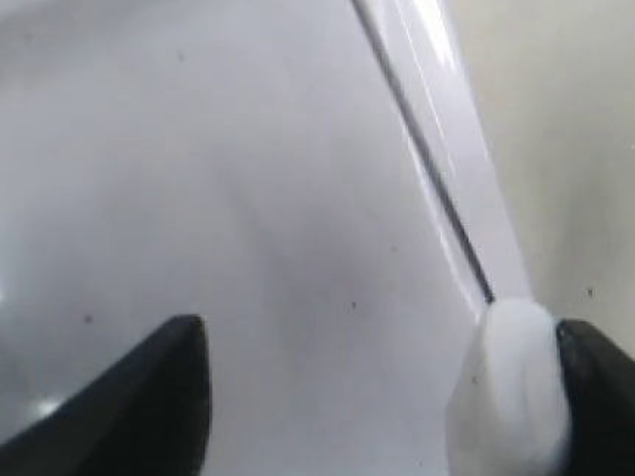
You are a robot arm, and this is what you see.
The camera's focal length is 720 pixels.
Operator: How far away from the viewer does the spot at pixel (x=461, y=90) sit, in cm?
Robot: around 25.3 centimetres
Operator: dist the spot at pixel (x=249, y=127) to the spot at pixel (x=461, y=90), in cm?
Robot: around 10.0 centimetres
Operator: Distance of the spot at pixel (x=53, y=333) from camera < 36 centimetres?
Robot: yes
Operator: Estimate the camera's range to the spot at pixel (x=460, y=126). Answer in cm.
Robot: around 25.6 centimetres
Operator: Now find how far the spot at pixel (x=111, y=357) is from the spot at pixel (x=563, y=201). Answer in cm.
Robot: around 24.8 centimetres
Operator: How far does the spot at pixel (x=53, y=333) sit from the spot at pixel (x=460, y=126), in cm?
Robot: around 16.0 centimetres
